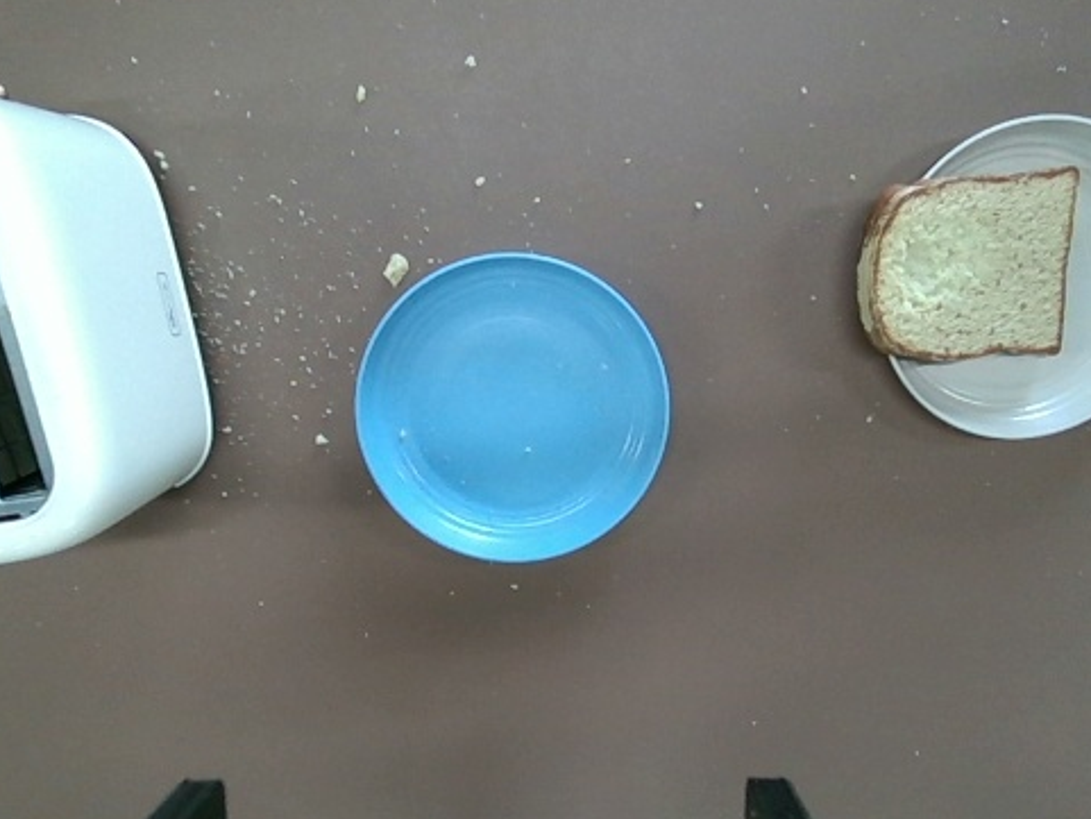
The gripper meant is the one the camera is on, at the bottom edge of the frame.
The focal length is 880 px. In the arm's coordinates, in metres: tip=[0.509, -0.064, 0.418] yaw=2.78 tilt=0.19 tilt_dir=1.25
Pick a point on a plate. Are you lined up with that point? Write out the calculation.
Plate: pixel (509, 382)
Where the gripper would land: (522, 385)
Error right in the picture ≈ -0.008 m
Error up in the picture ≈ 0.002 m
Picture right, in the arm's axes = (cos(yaw), sin(yaw)) = (cos(2.78), sin(2.78)) = (-0.935, 0.354)
Picture up, in the arm's axes = (-sin(yaw), cos(yaw)) = (-0.354, -0.935)
Move = error right × picture right + error up × picture up = -0.008 × (-0.935, 0.354) + 0.002 × (-0.354, -0.935) = (0.007, -0.005) m
New position = tip + move = (0.509, -0.064) + (0.007, -0.005) = (0.516, -0.069) m
Distance to move = √(0.007² + (-0.005)²) = 0.009 m
Lined up (within 0.02 m)? 0.009 < 0.02, so yes
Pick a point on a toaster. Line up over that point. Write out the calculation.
Toaster: pixel (10, 218)
Where the gripper would land: (522, 385)
Error right in the picture ≈ -0.224 m
Error up in the picture ≈ 0.110 m
Picture right, in the arm's axes = (cos(yaw), sin(yaw)) = (cos(2.78), sin(2.78)) = (-0.935, 0.354)
Picture up, in the arm's axes = (-sin(yaw), cos(yaw)) = (-0.354, -0.935)
Move = error right × picture right + error up × picture up = -0.224 × (-0.935, 0.354) + 0.110 × (-0.354, -0.935) = (0.171, -0.182) m
New position = tip + move = (0.509, -0.064) + (0.171, -0.182) = (0.680, -0.246) m
Distance to move = √(0.171² + (-0.182)²) = 0.250 m
Lined up already (within 0.02 m)? 0.250 ≥ 0.02, so no
